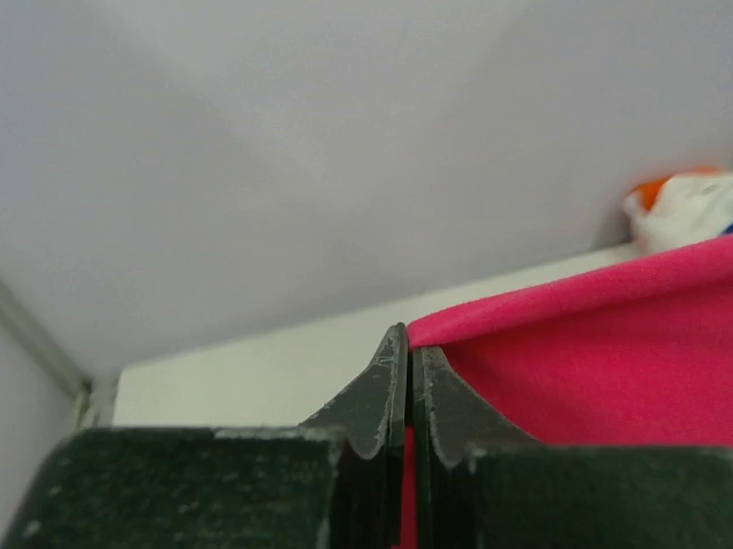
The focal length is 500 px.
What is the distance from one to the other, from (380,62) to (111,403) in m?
0.625

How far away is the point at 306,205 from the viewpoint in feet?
2.313

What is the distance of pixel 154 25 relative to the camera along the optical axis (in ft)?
1.745

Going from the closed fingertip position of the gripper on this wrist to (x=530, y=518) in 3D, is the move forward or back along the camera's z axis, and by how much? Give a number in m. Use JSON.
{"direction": "back", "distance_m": 0.118}

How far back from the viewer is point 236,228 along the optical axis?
0.705 meters

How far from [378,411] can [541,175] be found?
2.473 feet

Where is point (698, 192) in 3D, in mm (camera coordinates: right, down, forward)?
(558, -138, 779)

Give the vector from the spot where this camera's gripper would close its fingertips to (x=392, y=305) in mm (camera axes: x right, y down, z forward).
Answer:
(31, 34, 687)

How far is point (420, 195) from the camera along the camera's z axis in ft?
2.412

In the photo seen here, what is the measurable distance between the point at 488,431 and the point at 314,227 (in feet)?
2.197

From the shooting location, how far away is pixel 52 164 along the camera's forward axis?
1.963 ft

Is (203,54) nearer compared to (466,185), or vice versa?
(203,54)

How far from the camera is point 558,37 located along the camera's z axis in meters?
0.626

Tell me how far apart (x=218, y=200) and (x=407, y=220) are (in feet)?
0.890

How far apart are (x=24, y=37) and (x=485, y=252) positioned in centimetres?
65.6

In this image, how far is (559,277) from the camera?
0.850 meters

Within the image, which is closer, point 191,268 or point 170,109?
point 170,109

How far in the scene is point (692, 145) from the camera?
795 mm

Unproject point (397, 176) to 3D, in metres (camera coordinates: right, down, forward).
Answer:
(0.046, -0.140, 0.708)

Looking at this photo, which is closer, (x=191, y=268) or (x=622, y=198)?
(x=191, y=268)

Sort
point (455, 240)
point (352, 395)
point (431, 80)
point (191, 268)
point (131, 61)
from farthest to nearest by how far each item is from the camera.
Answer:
point (455, 240)
point (191, 268)
point (431, 80)
point (131, 61)
point (352, 395)

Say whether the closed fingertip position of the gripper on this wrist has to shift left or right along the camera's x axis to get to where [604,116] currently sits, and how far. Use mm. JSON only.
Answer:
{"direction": "right", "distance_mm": 347}

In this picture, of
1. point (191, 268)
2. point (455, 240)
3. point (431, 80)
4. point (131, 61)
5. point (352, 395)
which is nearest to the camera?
point (352, 395)

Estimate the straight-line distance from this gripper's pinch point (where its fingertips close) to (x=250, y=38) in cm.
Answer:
51.2

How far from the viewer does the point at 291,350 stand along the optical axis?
31.02 inches

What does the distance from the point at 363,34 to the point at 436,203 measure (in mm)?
267

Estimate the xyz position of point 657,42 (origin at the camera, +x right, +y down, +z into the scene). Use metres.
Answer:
(0.411, -0.329, 0.659)
